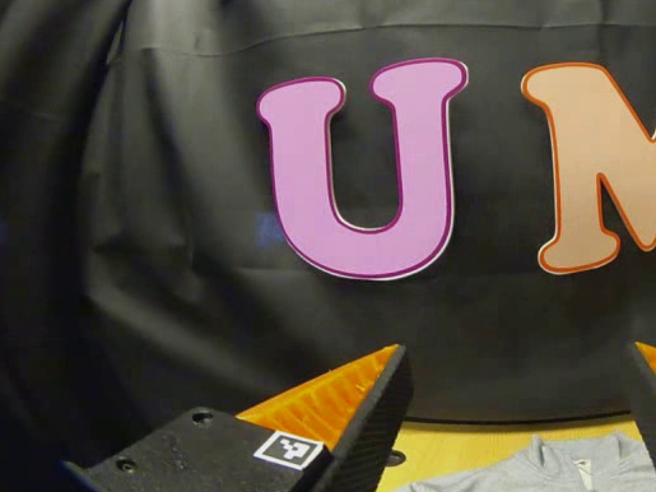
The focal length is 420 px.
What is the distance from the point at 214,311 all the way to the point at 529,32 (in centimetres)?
71.5

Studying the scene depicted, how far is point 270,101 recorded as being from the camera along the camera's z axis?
60.5 cm

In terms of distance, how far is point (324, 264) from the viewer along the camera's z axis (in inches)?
23.66

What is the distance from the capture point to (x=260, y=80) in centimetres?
61.5

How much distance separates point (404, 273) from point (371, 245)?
62 millimetres

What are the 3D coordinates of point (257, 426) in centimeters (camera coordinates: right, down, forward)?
(-2.5, 5.4, 10.0)

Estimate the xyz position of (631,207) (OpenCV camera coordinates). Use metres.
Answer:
(0.386, -0.046, 0.417)

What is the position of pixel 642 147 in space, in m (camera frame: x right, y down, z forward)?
(0.401, -0.139, 0.395)

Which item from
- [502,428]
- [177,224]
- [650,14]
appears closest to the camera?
[650,14]

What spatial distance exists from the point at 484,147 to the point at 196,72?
1.728 feet

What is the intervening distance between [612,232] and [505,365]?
26.8 cm

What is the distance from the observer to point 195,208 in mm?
676

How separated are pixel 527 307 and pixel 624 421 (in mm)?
281

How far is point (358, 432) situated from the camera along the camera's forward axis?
10.3cm

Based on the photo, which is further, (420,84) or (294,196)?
(294,196)

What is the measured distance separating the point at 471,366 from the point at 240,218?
0.427 m

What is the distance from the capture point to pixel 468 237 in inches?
20.26

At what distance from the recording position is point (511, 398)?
54.1 cm

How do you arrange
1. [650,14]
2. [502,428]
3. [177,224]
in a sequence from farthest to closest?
1. [177,224]
2. [502,428]
3. [650,14]

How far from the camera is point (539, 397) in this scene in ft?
1.715

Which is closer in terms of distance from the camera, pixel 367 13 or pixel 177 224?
pixel 367 13

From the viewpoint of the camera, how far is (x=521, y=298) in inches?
20.09

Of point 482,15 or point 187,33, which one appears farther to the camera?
point 187,33
